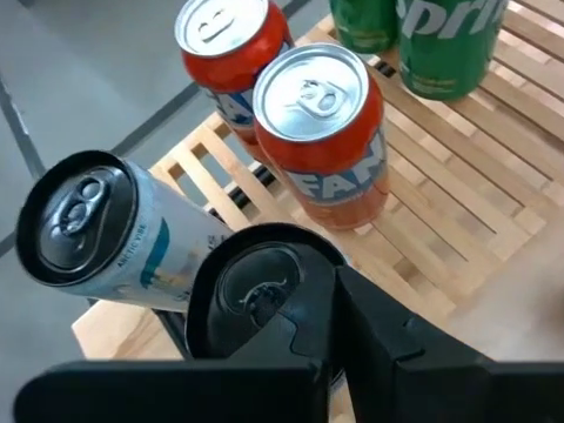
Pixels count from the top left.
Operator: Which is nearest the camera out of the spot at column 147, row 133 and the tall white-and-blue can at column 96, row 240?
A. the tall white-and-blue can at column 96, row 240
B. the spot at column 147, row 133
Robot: A. the tall white-and-blue can at column 96, row 240
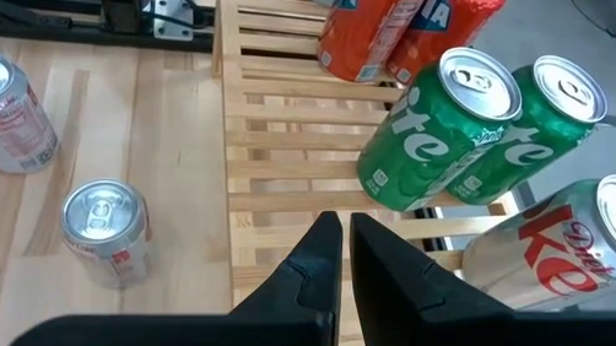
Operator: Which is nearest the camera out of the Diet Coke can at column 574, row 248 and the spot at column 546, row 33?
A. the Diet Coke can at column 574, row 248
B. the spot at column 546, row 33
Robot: A. the Diet Coke can at column 574, row 248
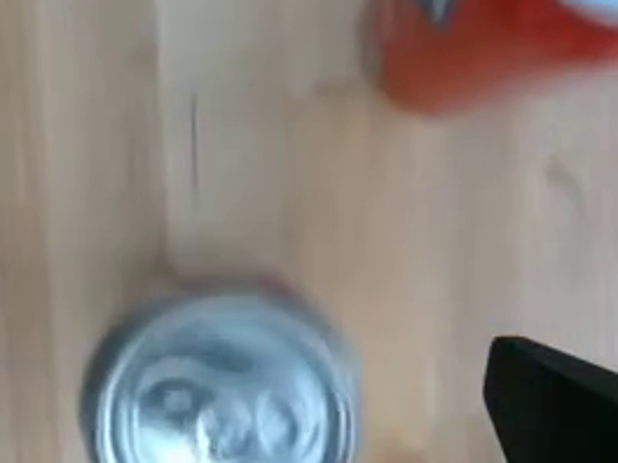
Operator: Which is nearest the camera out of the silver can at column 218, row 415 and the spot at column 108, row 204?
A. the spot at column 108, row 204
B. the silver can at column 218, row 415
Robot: B. the silver can at column 218, row 415
